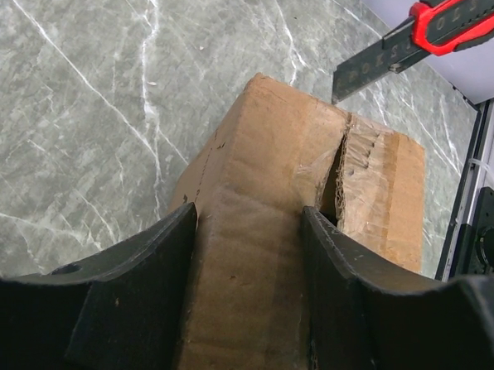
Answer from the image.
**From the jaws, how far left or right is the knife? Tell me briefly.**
0.095 metres to the right, approximately.

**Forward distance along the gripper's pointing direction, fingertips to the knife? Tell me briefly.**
0.062 metres in the pointing direction.

